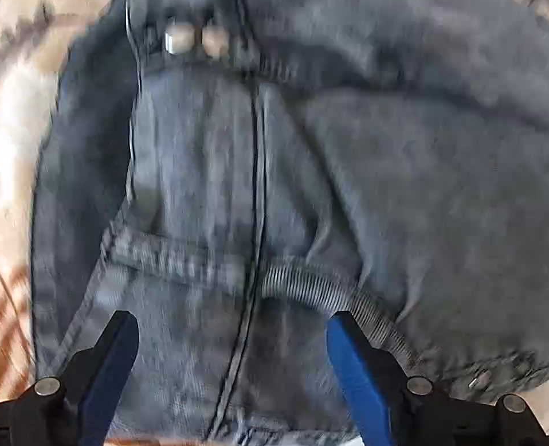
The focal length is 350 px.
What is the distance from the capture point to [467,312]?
5.94 inches

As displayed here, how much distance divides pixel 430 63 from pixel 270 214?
0.149m

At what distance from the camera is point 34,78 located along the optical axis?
17.4 centimetres

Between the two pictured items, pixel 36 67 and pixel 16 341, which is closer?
pixel 16 341

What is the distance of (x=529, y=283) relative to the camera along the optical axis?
0.167 m

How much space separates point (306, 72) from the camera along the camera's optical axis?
178 mm

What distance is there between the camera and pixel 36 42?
18.1 cm

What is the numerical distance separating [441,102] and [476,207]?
0.230 ft

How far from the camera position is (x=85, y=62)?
0.531 feet

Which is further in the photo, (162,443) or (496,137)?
(496,137)

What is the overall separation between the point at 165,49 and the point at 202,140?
63 mm

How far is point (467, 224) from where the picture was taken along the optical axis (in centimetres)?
16.7

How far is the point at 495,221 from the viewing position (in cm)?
17.4

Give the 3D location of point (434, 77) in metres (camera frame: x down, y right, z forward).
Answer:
(-0.091, 0.104, 0.193)

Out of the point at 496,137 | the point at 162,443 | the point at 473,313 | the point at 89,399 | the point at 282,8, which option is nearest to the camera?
the point at 89,399

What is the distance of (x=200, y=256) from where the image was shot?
5.24 inches

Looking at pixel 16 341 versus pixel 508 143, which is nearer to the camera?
pixel 16 341

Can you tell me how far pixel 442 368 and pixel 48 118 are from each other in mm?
248

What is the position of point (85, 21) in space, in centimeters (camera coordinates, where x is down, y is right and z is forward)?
(-14.7, -13.1, 19.6)

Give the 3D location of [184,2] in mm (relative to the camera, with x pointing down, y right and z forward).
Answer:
(-124, -46, 164)

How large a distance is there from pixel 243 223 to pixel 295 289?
33 millimetres

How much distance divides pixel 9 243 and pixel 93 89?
0.302ft

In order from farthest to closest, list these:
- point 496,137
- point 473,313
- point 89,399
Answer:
point 496,137
point 473,313
point 89,399
